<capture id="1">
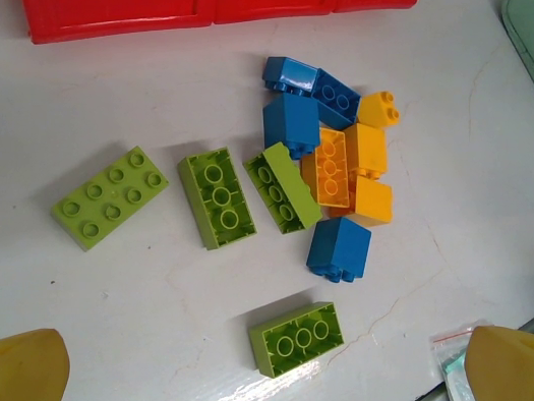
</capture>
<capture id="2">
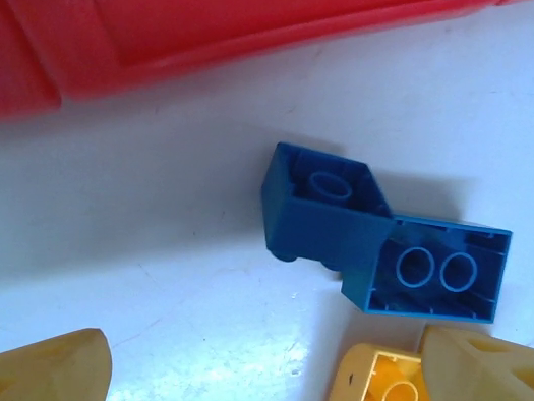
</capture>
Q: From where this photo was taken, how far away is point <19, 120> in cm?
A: 11.9 centimetres.
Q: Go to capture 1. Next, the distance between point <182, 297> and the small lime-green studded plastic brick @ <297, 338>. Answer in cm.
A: 8.3 centimetres.
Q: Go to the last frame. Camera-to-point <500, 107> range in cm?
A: 15.2 centimetres.
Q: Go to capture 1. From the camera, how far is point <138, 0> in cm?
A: 24.2 centimetres.
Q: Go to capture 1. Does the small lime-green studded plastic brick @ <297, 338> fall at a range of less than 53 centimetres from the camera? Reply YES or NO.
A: YES.
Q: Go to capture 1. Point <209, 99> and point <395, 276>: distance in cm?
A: 22.3 centimetres.
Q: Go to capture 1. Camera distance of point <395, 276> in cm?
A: 36.2 centimetres.
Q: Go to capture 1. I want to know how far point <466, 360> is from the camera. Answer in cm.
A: 9.6 centimetres.
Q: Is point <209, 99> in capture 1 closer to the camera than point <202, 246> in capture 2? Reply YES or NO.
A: NO.
